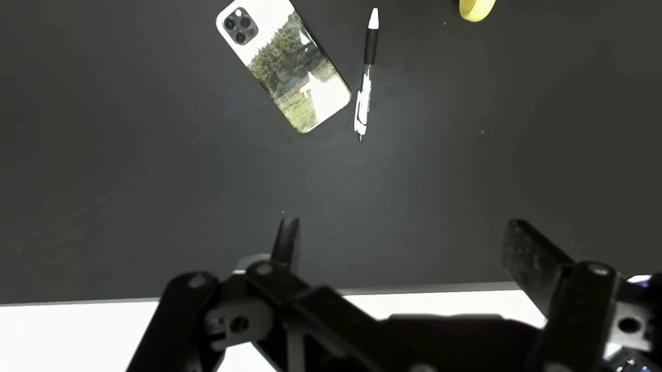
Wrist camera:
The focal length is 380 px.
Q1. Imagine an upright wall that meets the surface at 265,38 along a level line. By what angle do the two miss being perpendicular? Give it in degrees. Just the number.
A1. 2

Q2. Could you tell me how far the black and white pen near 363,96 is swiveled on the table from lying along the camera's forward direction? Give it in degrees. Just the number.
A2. 6

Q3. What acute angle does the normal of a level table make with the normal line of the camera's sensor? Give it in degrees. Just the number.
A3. 25

